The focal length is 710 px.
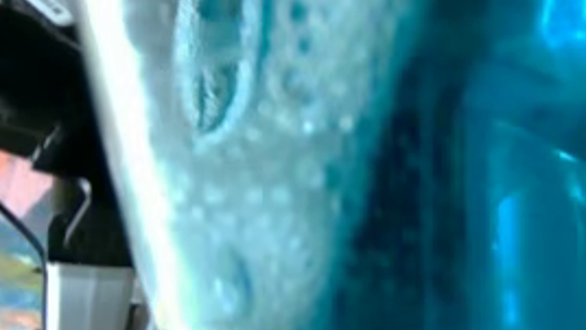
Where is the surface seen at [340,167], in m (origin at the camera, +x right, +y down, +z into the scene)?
(0.004, 0.000, 0.061)

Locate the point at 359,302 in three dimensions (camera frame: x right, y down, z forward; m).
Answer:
(0.006, 0.012, 0.063)

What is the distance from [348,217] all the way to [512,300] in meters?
0.017

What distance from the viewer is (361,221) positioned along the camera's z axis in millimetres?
62

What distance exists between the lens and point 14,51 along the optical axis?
359 mm

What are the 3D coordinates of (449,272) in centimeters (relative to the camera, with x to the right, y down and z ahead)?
(1.4, 1.0, 6.1)

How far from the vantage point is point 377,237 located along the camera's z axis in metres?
0.062

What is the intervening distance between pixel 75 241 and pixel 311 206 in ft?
1.264

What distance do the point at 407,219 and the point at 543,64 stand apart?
18mm

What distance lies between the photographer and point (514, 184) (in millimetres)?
61

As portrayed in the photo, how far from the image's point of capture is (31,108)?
0.367 metres

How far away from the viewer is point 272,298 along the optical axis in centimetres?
6.4

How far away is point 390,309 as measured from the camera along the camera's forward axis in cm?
6.2

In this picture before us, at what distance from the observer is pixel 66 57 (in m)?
0.369

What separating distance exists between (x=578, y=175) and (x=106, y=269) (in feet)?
1.360

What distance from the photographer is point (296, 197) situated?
6.2 cm
